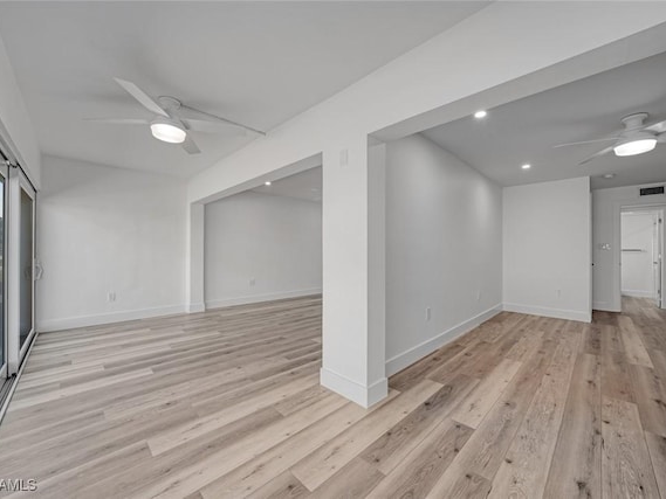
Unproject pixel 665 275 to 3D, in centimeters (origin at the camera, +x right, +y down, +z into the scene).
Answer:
(673, 52, 571)

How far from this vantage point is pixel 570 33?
4.18 ft

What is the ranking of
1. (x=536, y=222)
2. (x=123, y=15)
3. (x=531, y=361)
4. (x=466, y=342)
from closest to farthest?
(x=123, y=15) → (x=531, y=361) → (x=466, y=342) → (x=536, y=222)

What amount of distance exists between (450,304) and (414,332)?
0.96 m

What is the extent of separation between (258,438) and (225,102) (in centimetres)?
269

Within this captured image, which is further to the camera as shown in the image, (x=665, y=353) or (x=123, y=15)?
(x=665, y=353)

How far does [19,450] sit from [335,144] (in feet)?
9.50

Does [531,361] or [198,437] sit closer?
[198,437]

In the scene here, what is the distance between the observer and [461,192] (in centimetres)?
398

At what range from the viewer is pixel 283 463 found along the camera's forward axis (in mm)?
1550

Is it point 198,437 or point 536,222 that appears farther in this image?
point 536,222

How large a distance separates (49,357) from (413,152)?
4.57 m

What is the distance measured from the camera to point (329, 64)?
2000 mm

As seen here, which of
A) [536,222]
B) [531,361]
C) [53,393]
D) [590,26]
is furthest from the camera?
[536,222]

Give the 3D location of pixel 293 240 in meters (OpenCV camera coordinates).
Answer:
(-1.00, -0.23, 6.98)

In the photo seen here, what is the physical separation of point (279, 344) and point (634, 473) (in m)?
3.06

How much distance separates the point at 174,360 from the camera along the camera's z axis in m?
2.97

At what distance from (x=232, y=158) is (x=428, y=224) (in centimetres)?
276

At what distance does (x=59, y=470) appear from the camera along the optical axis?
58.9 inches

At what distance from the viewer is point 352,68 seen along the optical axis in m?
2.03

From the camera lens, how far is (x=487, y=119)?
276cm

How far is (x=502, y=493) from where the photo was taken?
137 cm

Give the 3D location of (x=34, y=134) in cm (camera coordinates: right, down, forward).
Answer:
(-335, -129, 309)
